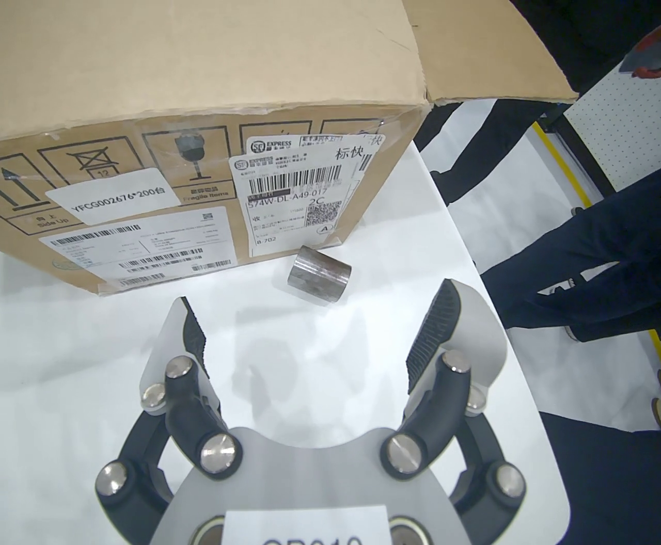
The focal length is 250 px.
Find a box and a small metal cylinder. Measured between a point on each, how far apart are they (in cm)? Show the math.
Box: at (163, 146), depth ≈ 9.6 cm
Small metal cylinder: at (317, 275), depth ≈ 21.2 cm
Gap in the image plane ≈ 7.9 cm
Depth gap = 21.2 - 9.6 = 11.6 cm
Distance = √(gap in the image plane² + depth gap²) = √(7.9² + 11.6²) = 14.0 cm
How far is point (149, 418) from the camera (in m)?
0.075
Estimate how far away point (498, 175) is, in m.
1.326
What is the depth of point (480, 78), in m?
0.127
